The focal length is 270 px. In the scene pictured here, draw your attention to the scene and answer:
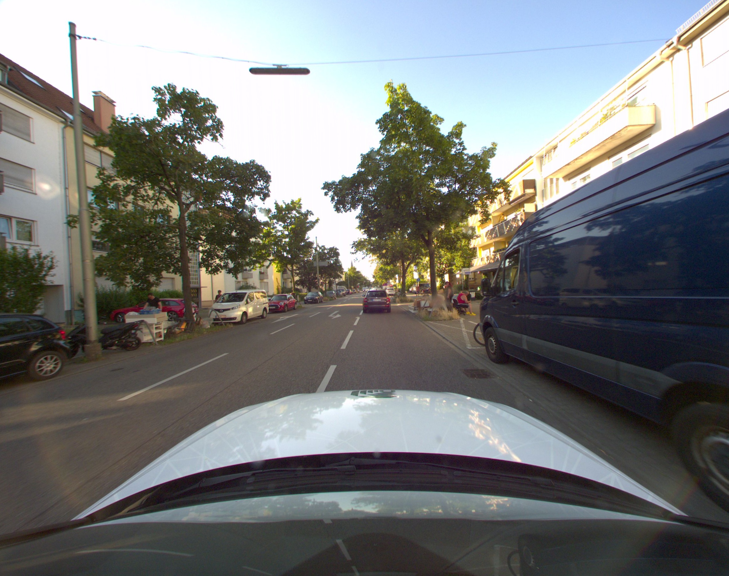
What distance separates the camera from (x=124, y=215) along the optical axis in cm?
908

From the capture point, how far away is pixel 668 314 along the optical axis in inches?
78.8

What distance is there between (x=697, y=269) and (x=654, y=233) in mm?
404

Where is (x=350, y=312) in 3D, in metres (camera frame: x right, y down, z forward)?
(-1.20, 1.64, 17.20)

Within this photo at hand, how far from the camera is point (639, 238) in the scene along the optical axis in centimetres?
225

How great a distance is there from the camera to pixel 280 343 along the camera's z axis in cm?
788

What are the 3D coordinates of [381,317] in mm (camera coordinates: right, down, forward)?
(582, 1580, 13841)

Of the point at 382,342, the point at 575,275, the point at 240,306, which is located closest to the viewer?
the point at 575,275

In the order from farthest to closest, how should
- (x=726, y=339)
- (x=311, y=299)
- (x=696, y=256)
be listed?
(x=311, y=299)
(x=696, y=256)
(x=726, y=339)

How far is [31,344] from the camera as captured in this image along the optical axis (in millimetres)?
5622

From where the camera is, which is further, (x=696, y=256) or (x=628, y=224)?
(x=628, y=224)

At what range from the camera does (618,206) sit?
2459 mm

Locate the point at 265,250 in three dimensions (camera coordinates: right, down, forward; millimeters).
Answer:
(-9532, -3245, 25056)

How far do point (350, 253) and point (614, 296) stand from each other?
95.1 ft

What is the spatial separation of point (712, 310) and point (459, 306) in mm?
12151

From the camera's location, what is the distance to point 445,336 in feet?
27.5

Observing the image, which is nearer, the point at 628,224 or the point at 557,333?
the point at 628,224

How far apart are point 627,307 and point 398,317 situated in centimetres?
1161

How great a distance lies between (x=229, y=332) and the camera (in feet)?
38.4

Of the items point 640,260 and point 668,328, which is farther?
point 640,260

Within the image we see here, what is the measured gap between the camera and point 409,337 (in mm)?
8431

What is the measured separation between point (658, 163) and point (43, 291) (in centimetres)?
1478

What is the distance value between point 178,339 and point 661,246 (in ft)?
40.6
